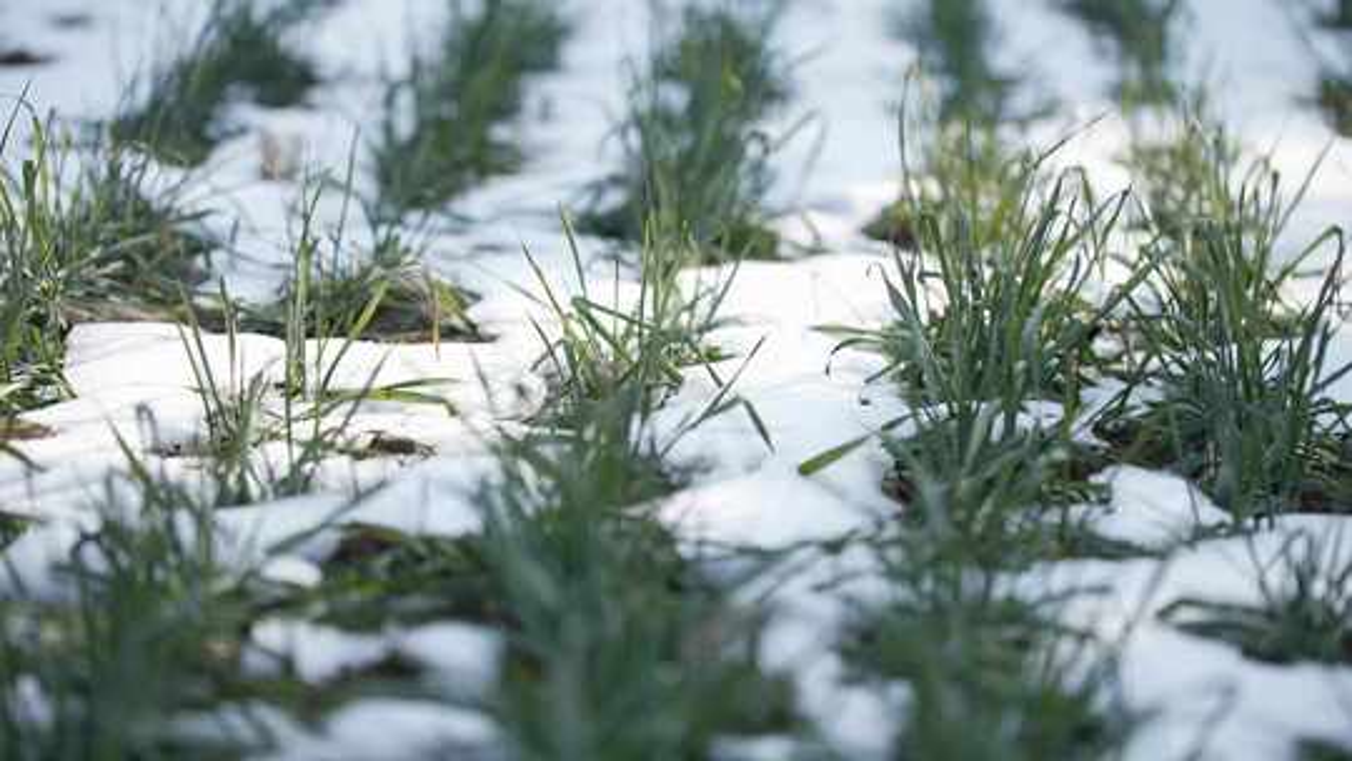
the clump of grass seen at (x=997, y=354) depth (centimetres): 124
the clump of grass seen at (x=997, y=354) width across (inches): 6
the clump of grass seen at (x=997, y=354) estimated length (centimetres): 23
